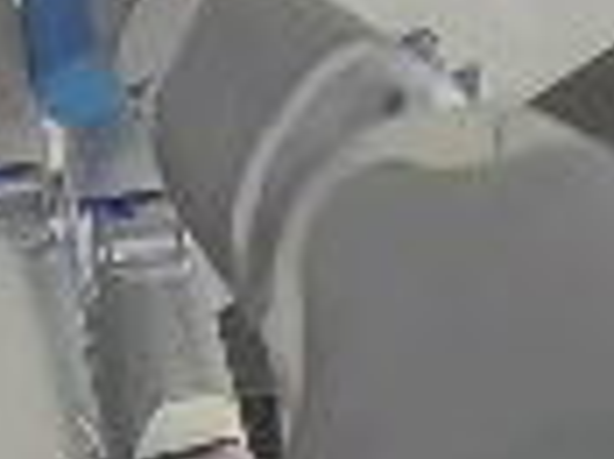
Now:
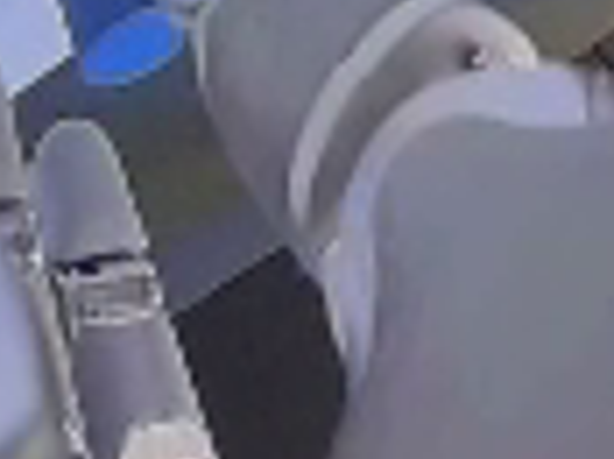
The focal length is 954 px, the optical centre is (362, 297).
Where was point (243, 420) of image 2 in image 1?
out of view
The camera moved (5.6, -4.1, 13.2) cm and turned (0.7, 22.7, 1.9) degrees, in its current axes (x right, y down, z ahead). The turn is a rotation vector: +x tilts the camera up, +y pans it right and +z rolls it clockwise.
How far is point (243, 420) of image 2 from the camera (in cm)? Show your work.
Match in image 1: out of view, so can't triangulate
Depth ≈ 65.1 cm
